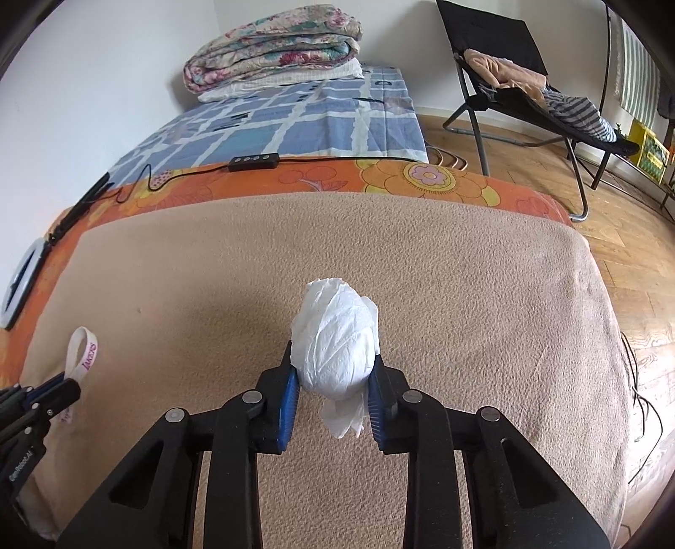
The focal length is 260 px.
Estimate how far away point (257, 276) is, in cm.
17.0
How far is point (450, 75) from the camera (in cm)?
92.5
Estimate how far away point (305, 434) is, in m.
0.112
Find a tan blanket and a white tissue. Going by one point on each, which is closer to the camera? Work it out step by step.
Tan blanket: pixel (495, 309), depth ~ 14.2 cm
White tissue: pixel (333, 330), depth ~ 9.9 cm
Depths: 9.9 < 14.2
Closer to the camera: white tissue
